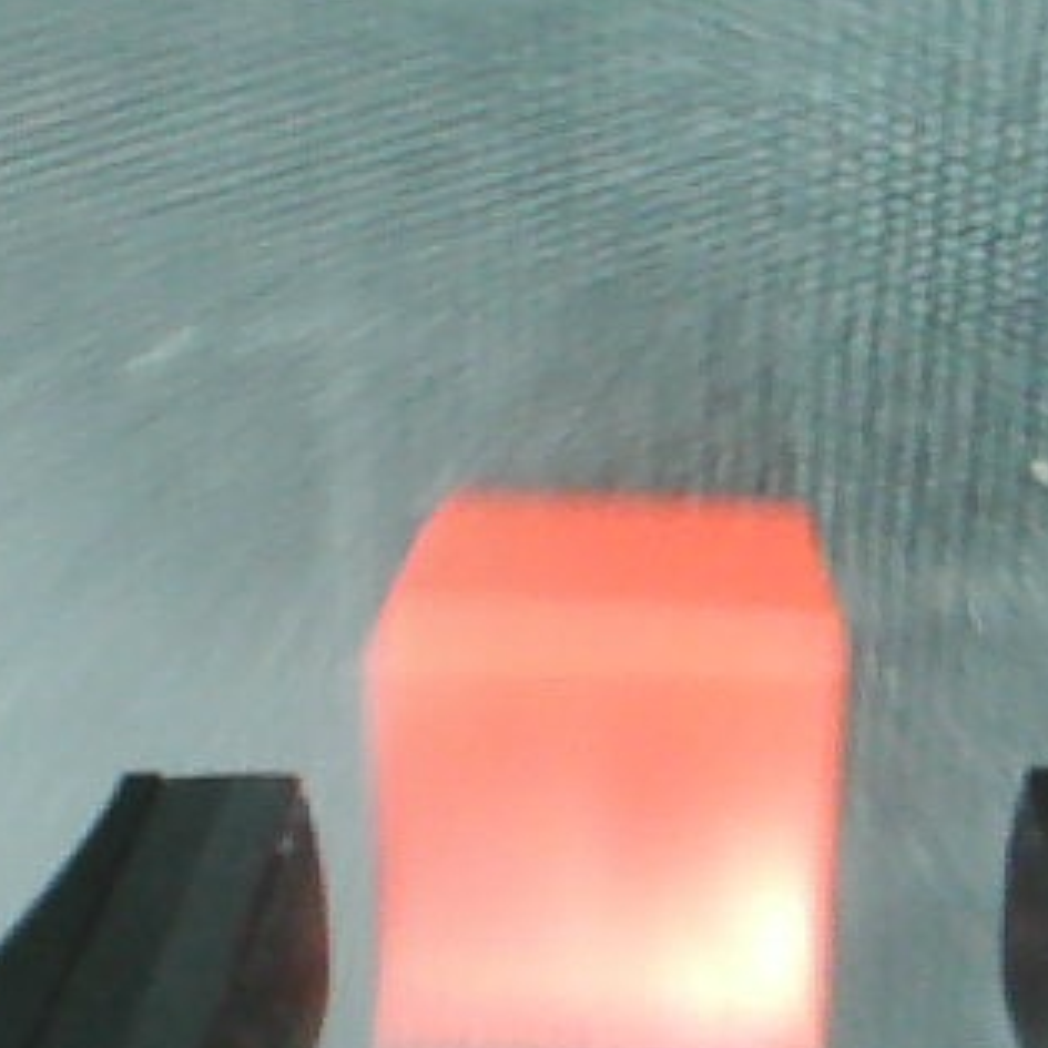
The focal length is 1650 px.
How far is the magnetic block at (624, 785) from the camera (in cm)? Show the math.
True span ≈ 3.6 cm
Opposite edges: (371, 780), (840, 790)
Span in the image = √((840 - 371)² + (790 - 780)²) = 469 px
Depth = focal length · true span / span in the image = 1650 · 3.6 / 469 = 12.7 cm
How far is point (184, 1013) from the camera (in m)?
0.085
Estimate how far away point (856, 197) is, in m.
0.150
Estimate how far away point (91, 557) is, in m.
0.161
